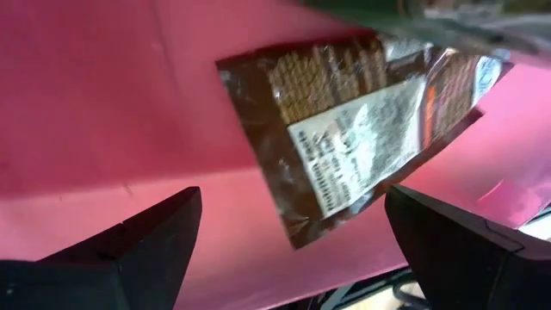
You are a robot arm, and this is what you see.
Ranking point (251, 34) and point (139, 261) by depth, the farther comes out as point (251, 34).
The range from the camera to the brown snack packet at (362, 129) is 121 mm.
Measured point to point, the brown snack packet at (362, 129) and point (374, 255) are 56 mm apart.
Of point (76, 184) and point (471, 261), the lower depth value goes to point (471, 261).
